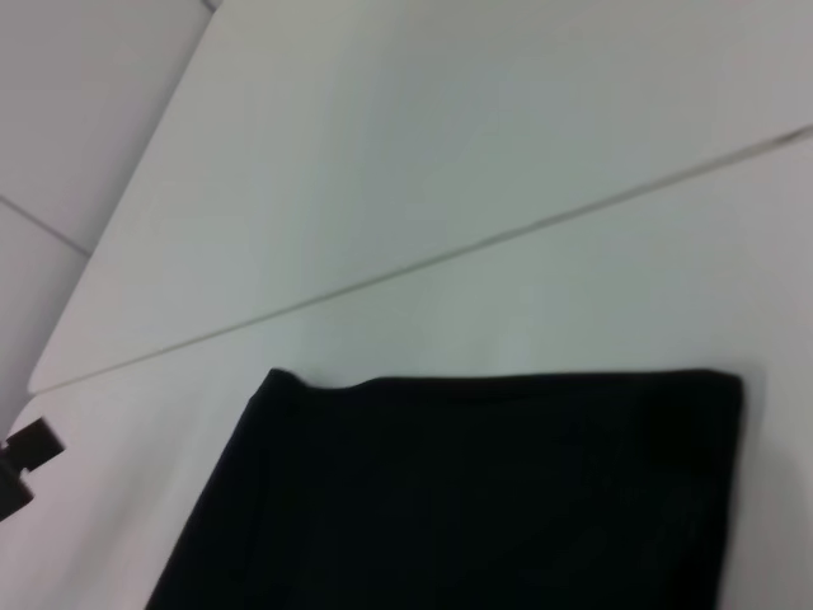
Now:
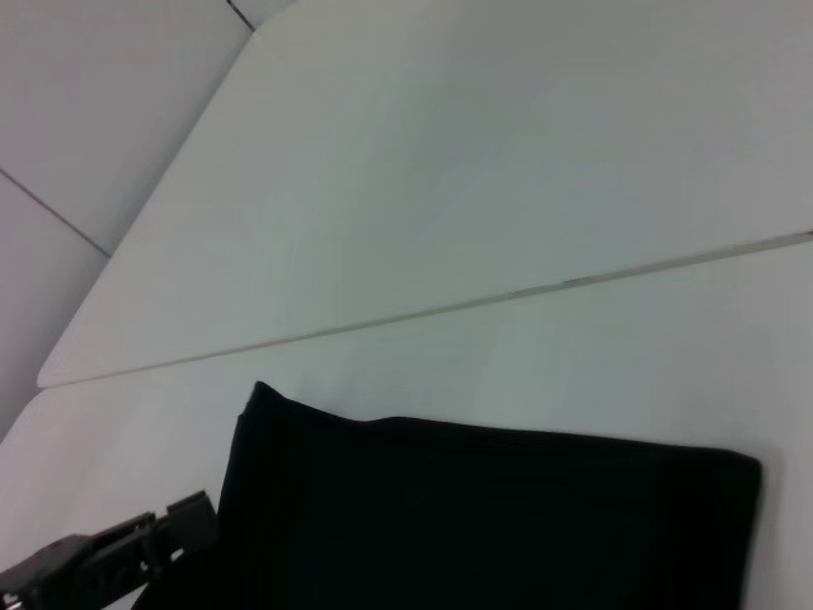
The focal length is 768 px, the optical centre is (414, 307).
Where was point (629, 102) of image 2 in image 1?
[588, 37]
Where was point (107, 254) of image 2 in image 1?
[87, 253]
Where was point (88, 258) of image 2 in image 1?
[68, 259]
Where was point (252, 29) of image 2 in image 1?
[212, 10]
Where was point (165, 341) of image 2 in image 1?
[151, 332]
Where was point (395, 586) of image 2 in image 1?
[393, 543]
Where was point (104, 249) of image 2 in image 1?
[84, 249]
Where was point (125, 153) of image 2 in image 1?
[94, 149]
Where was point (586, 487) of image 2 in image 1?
[571, 424]
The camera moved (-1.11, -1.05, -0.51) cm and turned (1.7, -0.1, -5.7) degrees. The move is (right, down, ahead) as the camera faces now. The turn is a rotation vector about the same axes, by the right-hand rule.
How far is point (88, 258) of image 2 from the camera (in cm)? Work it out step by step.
Same point in image 1: (68, 259)
Lens distortion: small
Without the rotation = (68, 259) rotated by (-1.7, 0.1, 5.7) degrees = (76, 248)
Parallax in x = 76 - 88 = -12 px
Pixels from centre = 76 - 414 = -338 px
Depth = (focal length * move right - pixels from centre * move ahead) / parallax = (768 * (-1.11) - (-338) * (-0.51)) / (-12) = (-852.48 - 172.38) / (-12) = -1024.86 / (-12) = 85.4 cm
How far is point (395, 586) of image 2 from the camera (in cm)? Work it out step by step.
Same point in image 1: (393, 543)
Lens distortion: small
Without the rotation = (393, 543) rotated by (-1.7, 0.1, 5.7) degrees = (369, 565)
Parallax in x = 369 - 395 = -26 px
Pixels from centre = 369 - 414 = -45 px
Depth = (focal length * move right - pixels from centre * move ahead) / parallax = (768 * (-1.11) - (-45) * (-0.51)) / (-26) = (-852.48 - 22.95) / (-26) = -875.43 / (-26) = 33.7 cm
